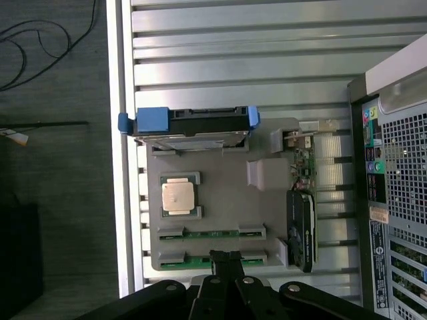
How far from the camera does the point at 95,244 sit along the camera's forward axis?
121.7 centimetres

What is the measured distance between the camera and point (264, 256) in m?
0.346

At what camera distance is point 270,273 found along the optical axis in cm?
37.3

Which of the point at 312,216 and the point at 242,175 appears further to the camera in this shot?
the point at 242,175

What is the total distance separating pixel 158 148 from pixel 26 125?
3.665 ft

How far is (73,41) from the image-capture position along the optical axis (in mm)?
1262

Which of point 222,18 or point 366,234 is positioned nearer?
point 366,234

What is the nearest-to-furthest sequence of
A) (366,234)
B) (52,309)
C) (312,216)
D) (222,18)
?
(312,216), (366,234), (222,18), (52,309)

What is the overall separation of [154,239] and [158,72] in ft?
0.791

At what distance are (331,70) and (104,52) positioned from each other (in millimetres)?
1184

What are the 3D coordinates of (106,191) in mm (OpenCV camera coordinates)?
(-495, 134, 1223)

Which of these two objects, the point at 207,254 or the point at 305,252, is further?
the point at 207,254

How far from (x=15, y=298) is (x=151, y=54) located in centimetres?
125.2

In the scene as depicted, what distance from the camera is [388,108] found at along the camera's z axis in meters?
0.306

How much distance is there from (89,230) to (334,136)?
1.187 metres

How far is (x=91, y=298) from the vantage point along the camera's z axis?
1213 millimetres

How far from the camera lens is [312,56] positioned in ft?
1.249

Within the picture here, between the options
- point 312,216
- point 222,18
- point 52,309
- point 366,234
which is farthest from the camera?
point 52,309

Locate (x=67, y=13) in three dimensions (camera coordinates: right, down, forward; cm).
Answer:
(-71.1, -73.2, 127.0)

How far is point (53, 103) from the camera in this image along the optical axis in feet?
4.110

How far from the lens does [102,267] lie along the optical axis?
121.4 cm

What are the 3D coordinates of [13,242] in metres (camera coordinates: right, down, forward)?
(-0.838, 0.334, 1.092)

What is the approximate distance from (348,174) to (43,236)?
1.352 m
